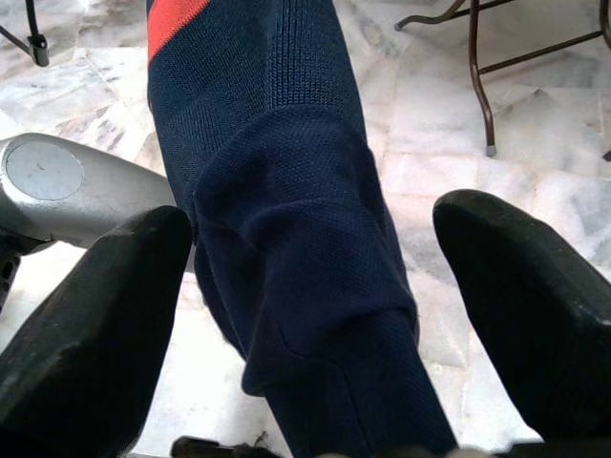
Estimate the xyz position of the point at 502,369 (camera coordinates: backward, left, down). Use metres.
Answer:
(-0.077, -0.040, 0.029)

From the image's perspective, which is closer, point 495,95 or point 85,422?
point 85,422

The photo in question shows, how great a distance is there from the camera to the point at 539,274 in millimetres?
66

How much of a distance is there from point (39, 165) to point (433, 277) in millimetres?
783

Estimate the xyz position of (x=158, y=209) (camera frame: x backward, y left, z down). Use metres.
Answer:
(-0.091, 0.035, -0.004)

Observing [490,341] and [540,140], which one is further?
[540,140]

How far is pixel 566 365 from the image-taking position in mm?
61

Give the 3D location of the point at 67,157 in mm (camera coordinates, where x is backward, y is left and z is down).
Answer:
(-305, 190, -53)

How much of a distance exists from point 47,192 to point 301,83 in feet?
0.878

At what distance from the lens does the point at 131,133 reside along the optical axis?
1133 millimetres

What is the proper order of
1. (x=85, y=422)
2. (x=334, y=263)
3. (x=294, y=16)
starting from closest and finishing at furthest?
(x=85, y=422) → (x=334, y=263) → (x=294, y=16)

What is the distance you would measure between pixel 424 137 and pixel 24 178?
1.006 metres

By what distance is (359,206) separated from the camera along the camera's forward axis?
0.272ft

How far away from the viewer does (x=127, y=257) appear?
0.070m

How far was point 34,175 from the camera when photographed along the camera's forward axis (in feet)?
0.946

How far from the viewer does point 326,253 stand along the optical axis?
8.2 centimetres

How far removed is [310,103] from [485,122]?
105.1 cm

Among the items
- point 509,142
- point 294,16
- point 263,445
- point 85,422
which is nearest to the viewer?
point 85,422

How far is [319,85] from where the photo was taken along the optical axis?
9.9 cm

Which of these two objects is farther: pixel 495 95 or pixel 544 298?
pixel 495 95

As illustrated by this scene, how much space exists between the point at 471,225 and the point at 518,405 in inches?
1.45

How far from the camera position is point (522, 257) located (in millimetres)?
71

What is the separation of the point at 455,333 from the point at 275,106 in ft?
2.693
